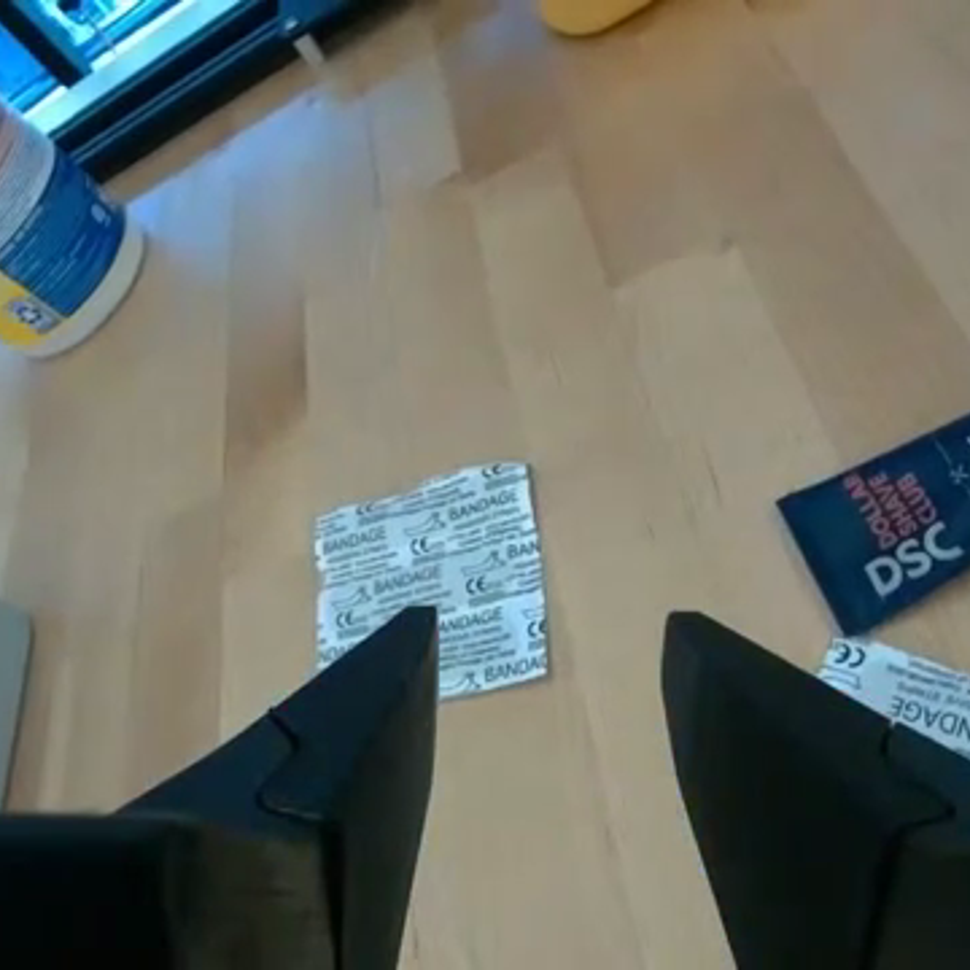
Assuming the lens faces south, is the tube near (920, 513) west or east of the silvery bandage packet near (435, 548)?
West
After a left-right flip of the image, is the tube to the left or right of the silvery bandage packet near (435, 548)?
Left
